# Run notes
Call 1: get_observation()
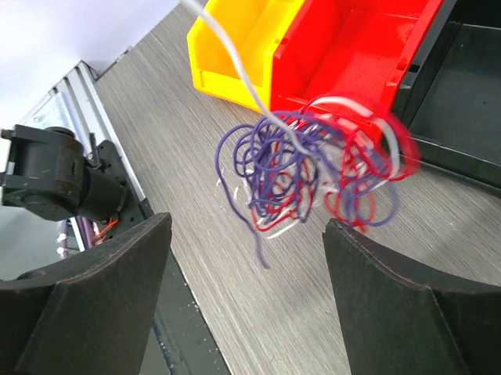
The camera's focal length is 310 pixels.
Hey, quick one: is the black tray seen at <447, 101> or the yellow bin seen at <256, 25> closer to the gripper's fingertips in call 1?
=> the black tray
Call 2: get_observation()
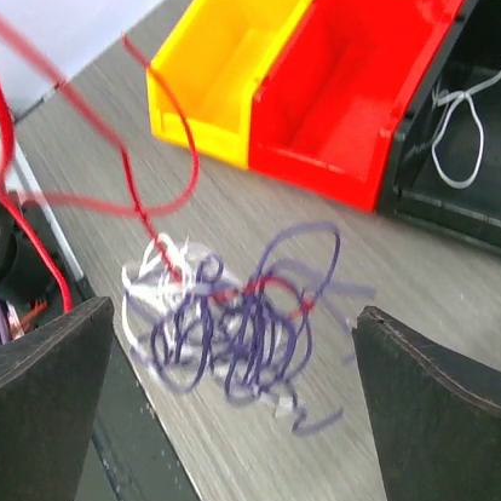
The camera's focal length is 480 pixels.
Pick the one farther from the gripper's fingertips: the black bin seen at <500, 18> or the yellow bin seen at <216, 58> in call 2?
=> the yellow bin
